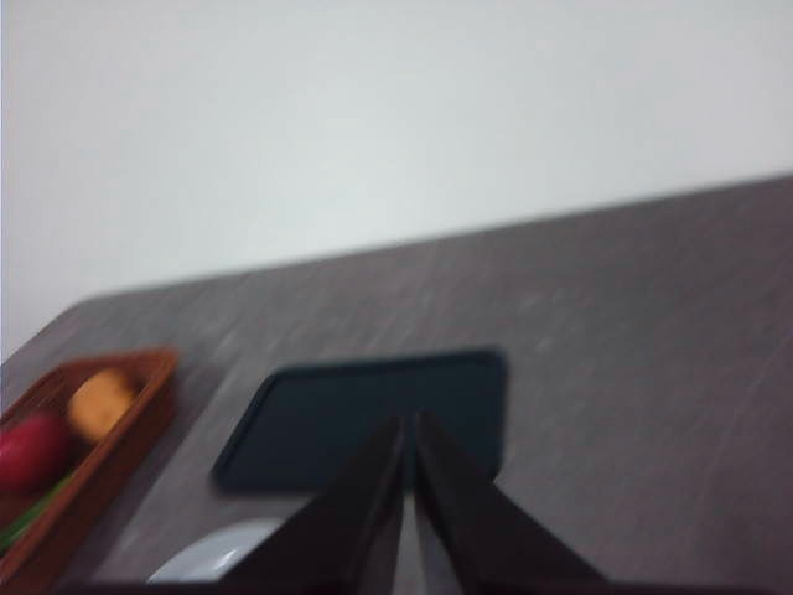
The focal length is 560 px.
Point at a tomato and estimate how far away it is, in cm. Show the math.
Pixel: (37, 446)
Endpoints: (36, 414), (36, 489)
Apparent size = 489 − 414 = 75 px
Actual size ≈ 7.4 cm
Depth = focal length × actual size ÷ apparent size = 560 × 7.4 ÷ 75 = 55.3 cm
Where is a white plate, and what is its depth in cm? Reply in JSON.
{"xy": [207, 558], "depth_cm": 43.2}
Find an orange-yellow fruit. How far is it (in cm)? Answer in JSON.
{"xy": [100, 402], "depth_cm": 56.5}
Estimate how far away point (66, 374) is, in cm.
67.6
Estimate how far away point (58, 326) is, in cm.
94.7
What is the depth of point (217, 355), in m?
0.707
